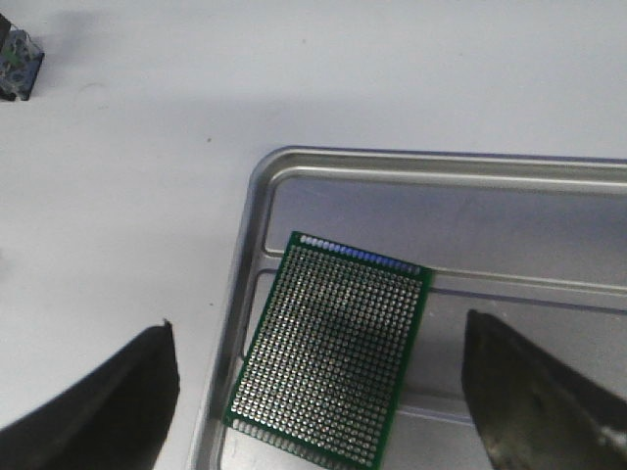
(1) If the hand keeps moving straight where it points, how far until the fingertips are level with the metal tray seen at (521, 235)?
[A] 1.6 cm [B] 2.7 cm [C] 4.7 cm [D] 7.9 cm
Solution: [D] 7.9 cm
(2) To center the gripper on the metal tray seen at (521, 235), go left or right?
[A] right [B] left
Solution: [A] right
